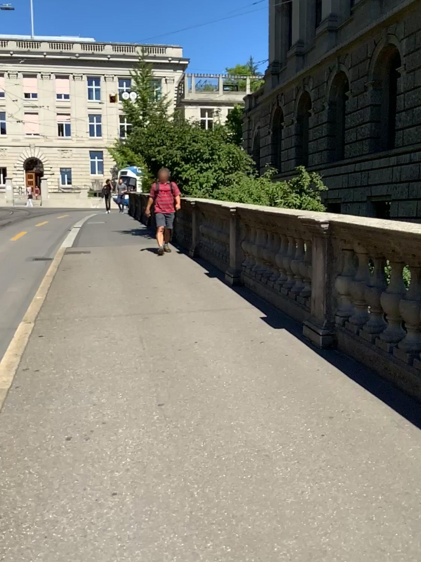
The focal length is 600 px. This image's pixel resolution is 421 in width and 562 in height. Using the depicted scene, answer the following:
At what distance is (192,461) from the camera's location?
3.10m

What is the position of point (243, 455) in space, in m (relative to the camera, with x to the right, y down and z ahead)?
(0.17, 0.91, 3.15)

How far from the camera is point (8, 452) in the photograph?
321 cm

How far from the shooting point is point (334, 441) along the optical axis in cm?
327

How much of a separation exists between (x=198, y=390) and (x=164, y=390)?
0.23 meters

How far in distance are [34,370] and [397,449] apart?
271cm

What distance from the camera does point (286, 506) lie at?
2.63 metres

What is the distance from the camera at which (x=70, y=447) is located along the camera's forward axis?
10.7 ft

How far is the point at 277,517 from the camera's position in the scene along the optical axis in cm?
255

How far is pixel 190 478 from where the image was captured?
2.92m

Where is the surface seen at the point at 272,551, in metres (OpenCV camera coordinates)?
(0.24, 1.04, 2.32)

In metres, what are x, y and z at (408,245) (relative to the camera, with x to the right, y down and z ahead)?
(1.24, -0.22, 3.80)

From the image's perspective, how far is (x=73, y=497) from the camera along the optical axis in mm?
2732

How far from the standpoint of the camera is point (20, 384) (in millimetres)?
4247
